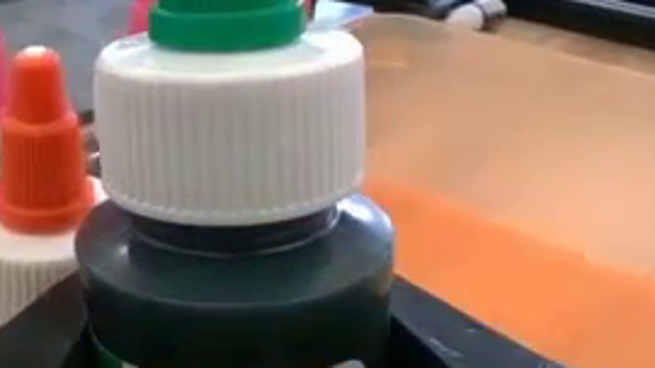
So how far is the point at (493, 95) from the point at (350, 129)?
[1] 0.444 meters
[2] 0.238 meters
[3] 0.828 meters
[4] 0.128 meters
[2] 0.238 meters
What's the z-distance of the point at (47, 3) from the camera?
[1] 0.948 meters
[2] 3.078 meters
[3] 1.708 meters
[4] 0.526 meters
[2] 3.078 meters
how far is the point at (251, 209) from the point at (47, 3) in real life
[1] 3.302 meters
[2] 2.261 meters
[1] 3.302 meters
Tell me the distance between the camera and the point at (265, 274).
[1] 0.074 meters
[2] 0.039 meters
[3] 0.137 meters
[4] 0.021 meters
[1] 0.074 meters
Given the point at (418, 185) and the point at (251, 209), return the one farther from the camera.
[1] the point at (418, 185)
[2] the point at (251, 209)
[1] the point at (418, 185)
